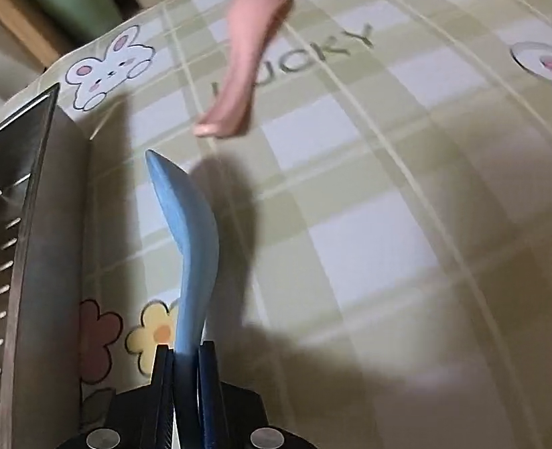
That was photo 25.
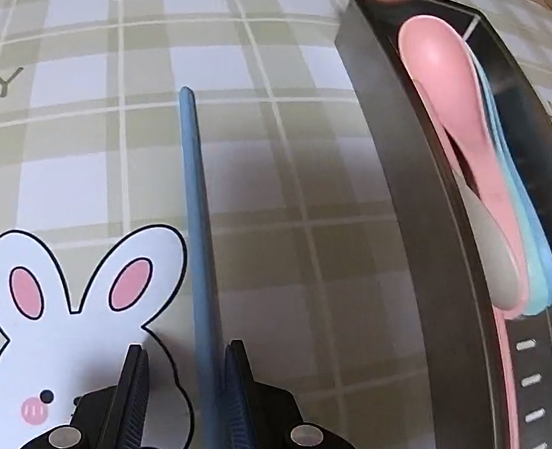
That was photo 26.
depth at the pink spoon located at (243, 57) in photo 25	21.3 centimetres.
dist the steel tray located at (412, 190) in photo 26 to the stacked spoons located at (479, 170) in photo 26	4.1 centimetres.
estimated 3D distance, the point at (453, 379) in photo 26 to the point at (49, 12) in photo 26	25.7 centimetres.
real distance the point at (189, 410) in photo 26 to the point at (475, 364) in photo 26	9.0 centimetres.
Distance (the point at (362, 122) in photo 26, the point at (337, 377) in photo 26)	11.4 centimetres.
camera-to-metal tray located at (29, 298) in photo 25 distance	12.4 centimetres.
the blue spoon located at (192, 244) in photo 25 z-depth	12.7 centimetres.
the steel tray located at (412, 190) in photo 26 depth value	15.1 centimetres.
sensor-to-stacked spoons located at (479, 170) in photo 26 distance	16.4 centimetres.
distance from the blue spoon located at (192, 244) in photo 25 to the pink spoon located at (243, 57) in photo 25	13.0 centimetres.
